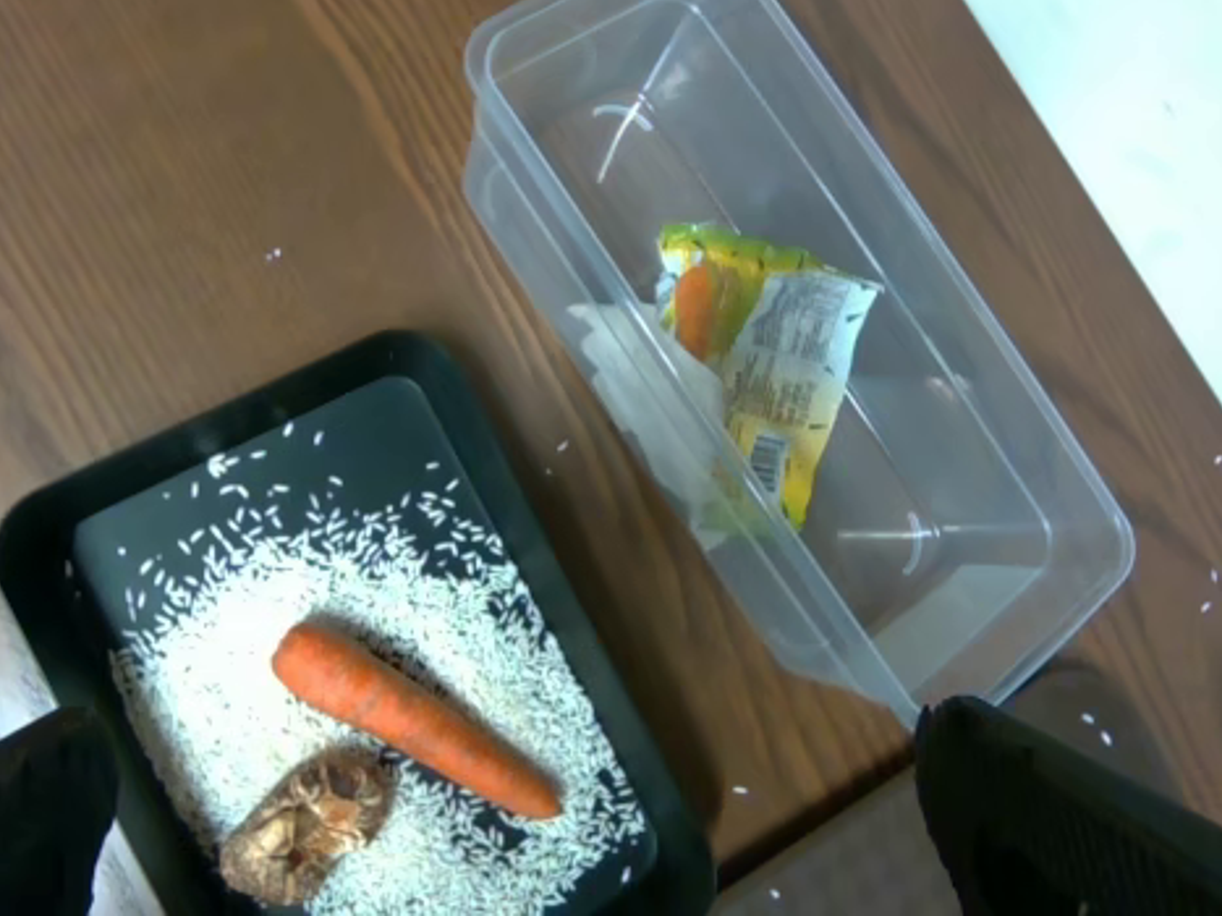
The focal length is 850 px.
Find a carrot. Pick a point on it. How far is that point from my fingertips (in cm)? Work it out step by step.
Where the fingertips would meet: pixel (509, 747), depth ≈ 9.5 cm
Carrot: pixel (331, 668), depth ≈ 33.2 cm
Forward = object depth - fingertip depth = 33.2 - 9.5 = 23.7 cm
Right of the fingertips ≈ -7.2 cm
Down from the fingertips ≈ 5.3 cm
Total distance = sqrt(forward^2 + right^2 + down^2) = sqrt(23.7^2 + (-7.2)^2 + 5.3^2) = 25.3 cm
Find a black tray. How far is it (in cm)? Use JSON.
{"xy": [61, 605], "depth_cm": 33.4}
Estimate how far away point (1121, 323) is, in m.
0.484
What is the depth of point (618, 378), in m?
0.380
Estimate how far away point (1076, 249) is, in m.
0.485
